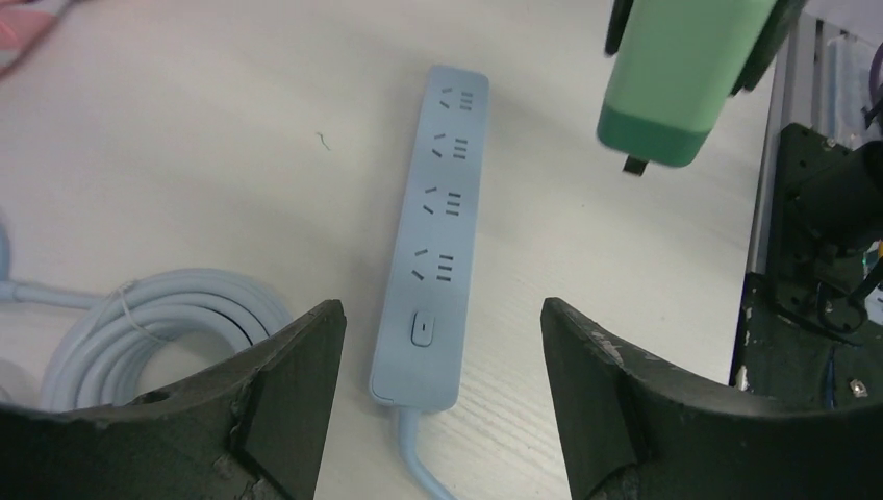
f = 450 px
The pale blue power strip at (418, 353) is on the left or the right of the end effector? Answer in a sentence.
With respect to the fingers, the pale blue power strip at (418, 353) is located on the left.

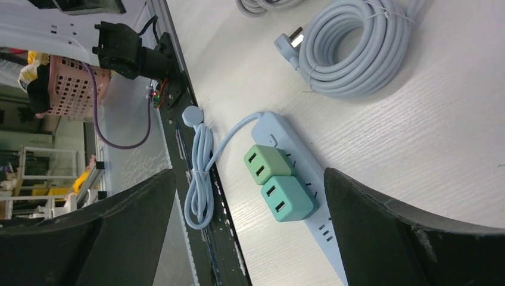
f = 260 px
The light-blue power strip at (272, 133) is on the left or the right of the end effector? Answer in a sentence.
With respect to the fingers, the light-blue power strip at (272, 133) is located on the right.

